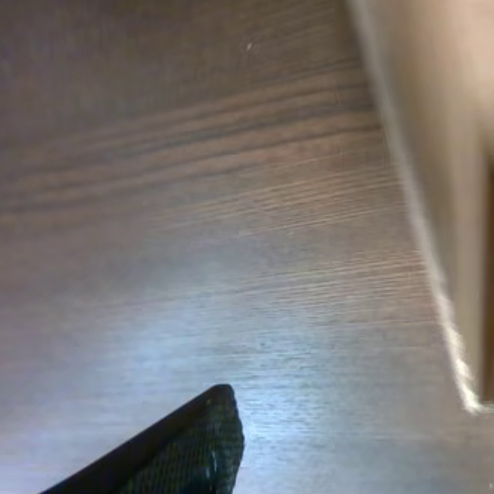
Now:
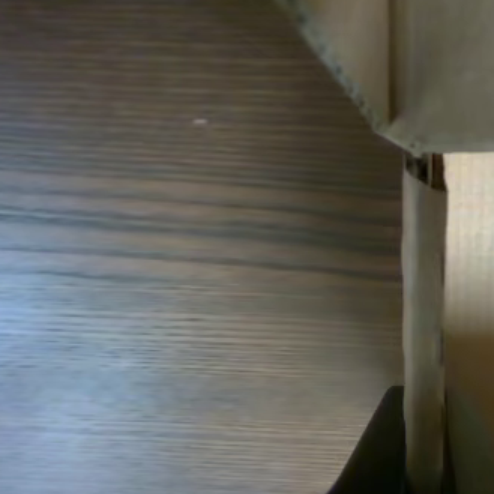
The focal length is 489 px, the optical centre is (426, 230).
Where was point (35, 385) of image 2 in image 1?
[199, 260]
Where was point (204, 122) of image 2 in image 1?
[251, 45]
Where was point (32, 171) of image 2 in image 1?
[170, 110]
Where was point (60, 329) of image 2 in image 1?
[204, 216]
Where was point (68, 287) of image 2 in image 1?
[202, 185]
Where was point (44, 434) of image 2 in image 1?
[211, 297]
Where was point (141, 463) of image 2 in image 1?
[269, 310]
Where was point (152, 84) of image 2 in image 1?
[218, 31]
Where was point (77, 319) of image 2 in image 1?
[211, 206]
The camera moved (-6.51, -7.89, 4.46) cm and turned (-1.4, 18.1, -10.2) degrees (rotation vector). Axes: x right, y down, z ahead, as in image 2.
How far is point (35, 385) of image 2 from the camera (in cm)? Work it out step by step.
Match in image 1: (199, 260)
Lens distortion: too large to triangulate
Depth ≈ 18.4 cm
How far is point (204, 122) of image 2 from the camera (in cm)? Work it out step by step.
Match in image 1: (251, 45)
Lens distortion: small
Without the rotation = (251, 45) rotated by (1.4, -18.1, 10.2) degrees = (92, -52)
Shift in y = -52 - 122 = -174 px
Pixels from centre = -52 - 230 = -282 px
Depth = (focal length * move down - pixels from centre * move ahead) / shift = (489 * (-7.89) - (-282) * 4.46) / (-174) = (-3858.21 - (-1257.72)) / (-174) = -2600.49 / (-174) = 14.9 cm
